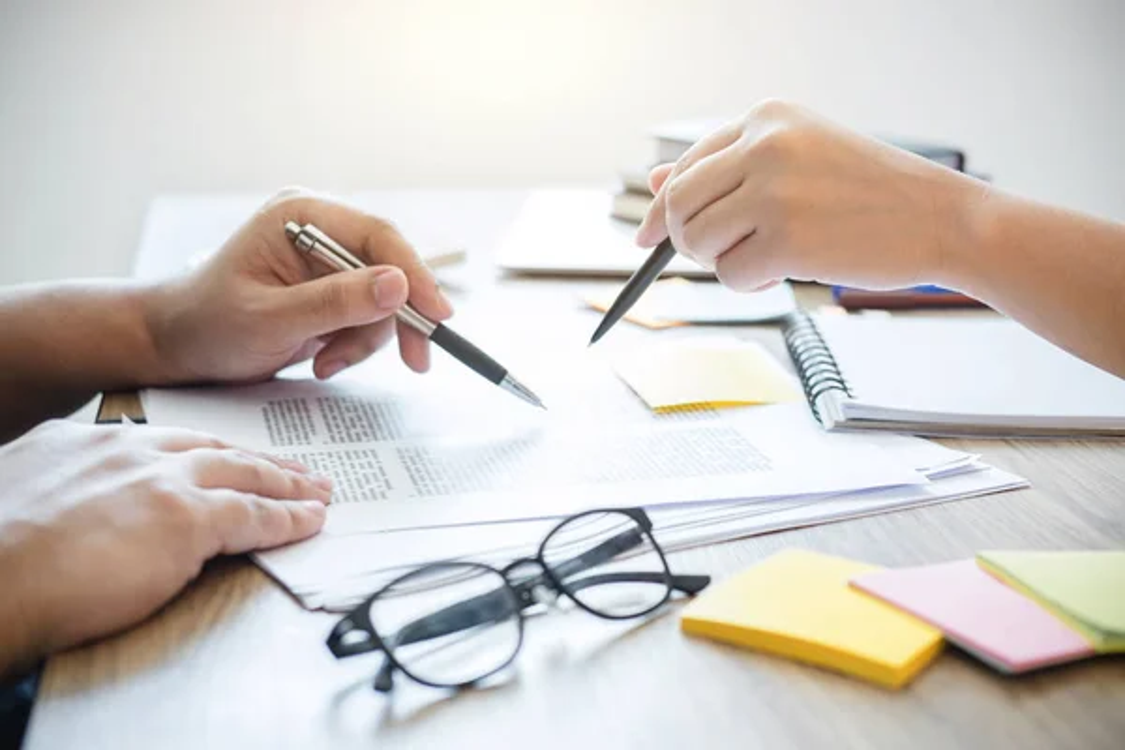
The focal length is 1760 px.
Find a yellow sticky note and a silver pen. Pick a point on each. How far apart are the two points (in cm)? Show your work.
Yellow sticky note: at (814, 619), depth ~ 52.4 cm
Silver pen: at (411, 315), depth ~ 72.0 cm
Gap in the image plane ~ 16.8 cm
Depth gap = 72.0 - 52.4 = 19.6 cm
Total distance = sqrt(gap in the image plane**2 + depth gap**2) = sqrt(16.8**2 + 19.6**2) = 25.8 cm
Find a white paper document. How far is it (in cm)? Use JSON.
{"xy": [522, 449], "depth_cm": 65.3}
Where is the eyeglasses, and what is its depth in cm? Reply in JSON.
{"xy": [497, 602], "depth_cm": 53.6}
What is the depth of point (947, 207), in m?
0.649
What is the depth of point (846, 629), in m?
0.519
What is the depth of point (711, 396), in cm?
70.9
